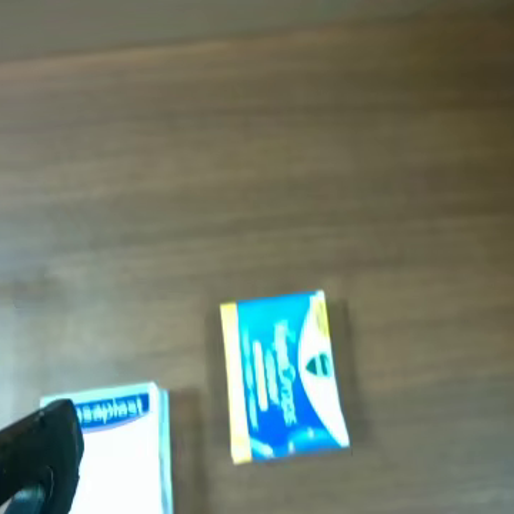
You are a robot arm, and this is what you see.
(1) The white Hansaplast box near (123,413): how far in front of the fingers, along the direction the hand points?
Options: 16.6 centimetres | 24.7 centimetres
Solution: 16.6 centimetres
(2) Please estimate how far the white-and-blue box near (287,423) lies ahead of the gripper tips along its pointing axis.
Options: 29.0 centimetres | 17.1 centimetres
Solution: 17.1 centimetres
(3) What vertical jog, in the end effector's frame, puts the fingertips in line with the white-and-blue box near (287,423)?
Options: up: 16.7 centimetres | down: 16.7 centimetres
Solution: down: 16.7 centimetres
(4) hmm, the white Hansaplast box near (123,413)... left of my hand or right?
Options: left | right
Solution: left
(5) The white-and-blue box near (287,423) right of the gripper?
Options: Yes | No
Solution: No
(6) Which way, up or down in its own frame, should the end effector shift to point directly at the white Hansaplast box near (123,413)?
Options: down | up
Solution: down
